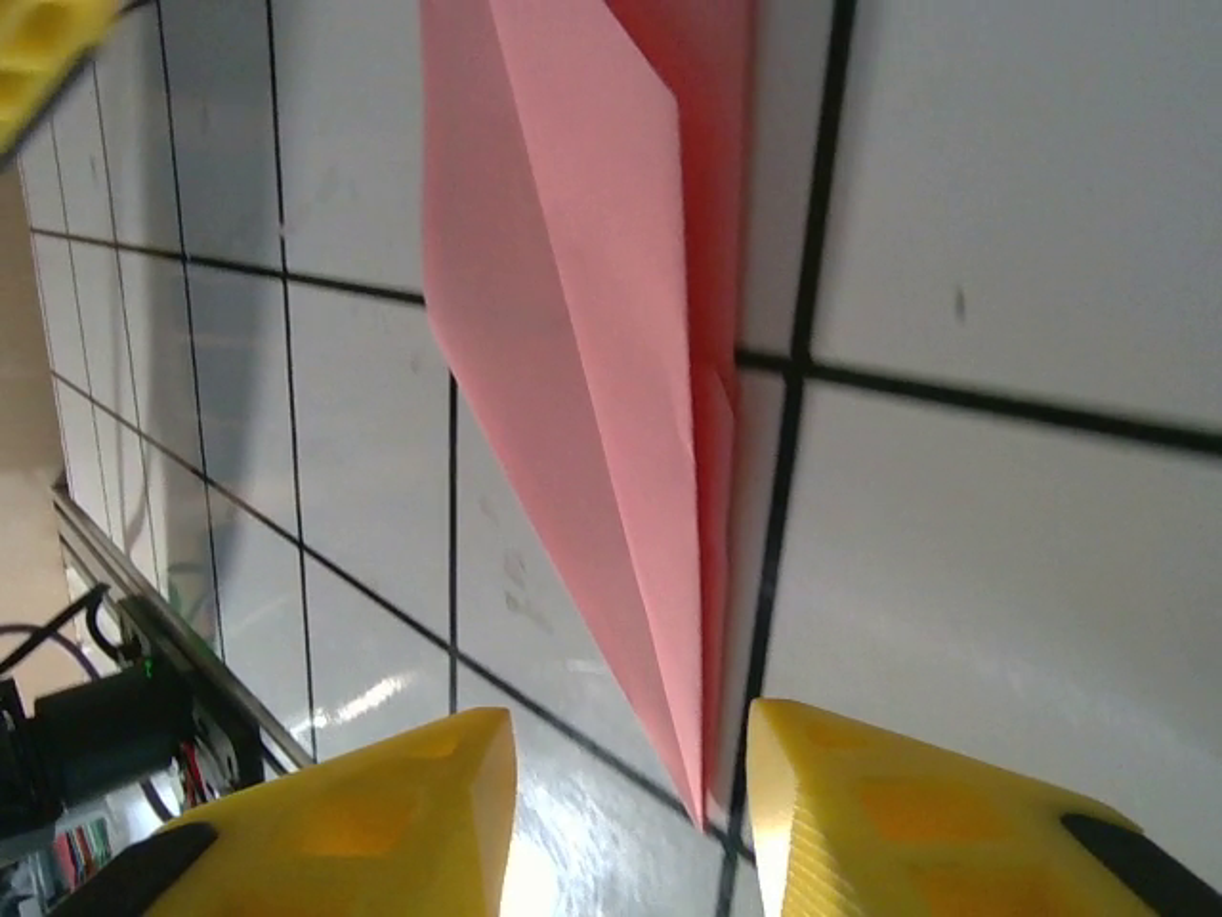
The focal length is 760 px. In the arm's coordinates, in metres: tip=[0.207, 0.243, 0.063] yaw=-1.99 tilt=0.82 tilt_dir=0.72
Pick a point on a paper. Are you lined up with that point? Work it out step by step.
Paper: pixel (583, 119)
Where the gripper would land if lowered straight down: (840, 626)
Offset right in the picture ~ -0.055 m
Offset up in the picture ~ 0.095 m
Picture right, in the arm's axes = (cos(yaw), sin(yaw)) = (cos(-1.99), sin(-1.99)) = (-0.407, -0.913)
Picture up, in the arm's axes = (-sin(yaw), cos(yaw)) = (0.913, -0.407)
Move = offset right * picture right + offset up * picture up = -0.055 * (-0.407, -0.913) + 0.095 * (0.913, -0.407) = (0.109, 0.012) m
New position = tip + move = (0.207, 0.243) + (0.109, 0.012) = (0.316, 0.255) m
Length of the move = sqrt(0.109**2 + 0.012**2) = 0.110 m
Lined up (within 0.02 m)? 0.110 >= 0.02, so no
